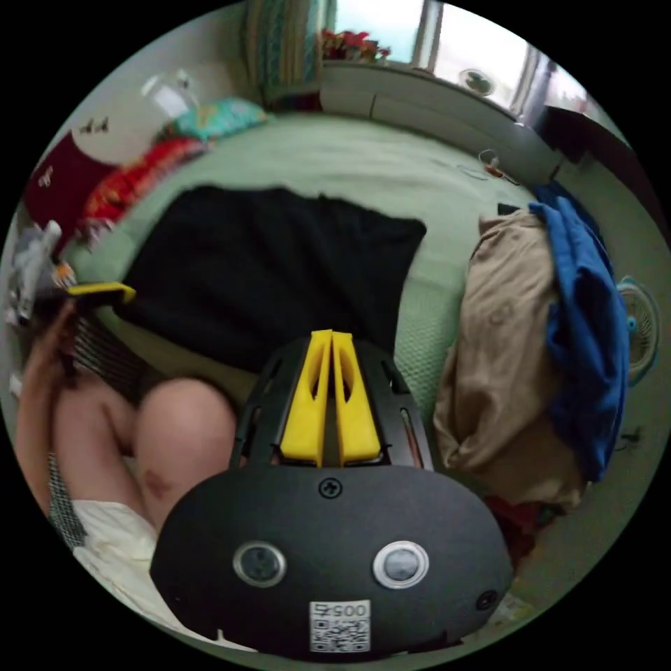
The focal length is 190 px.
| the point at (494, 314) depth estimate | 5.7 in |
| range to the point at (284, 192) | 12.6 in |
| estimated 3D distance, the point at (323, 504) to the point at (481, 273) | 10.0 in |
